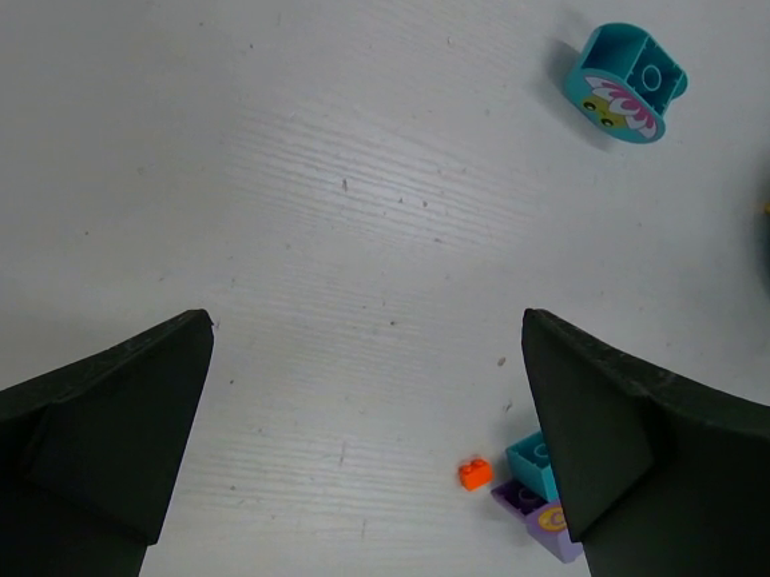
Operator: In terms of width, is the printed teal brick at <627, 80> smaller than 10 cm?
[A] Yes
[B] No
Robot: A
Operator: The tiny orange brick at <475, 473> stays put; if you carried the printed teal brick at <627, 80> there, would you move it right or left across the image?
[A] left
[B] right
Robot: A
Operator: Ignoring left and right, is the printed teal brick at <627, 80> up or down from the tiny orange brick at <475, 473> in the picture?
[A] up
[B] down
Robot: A
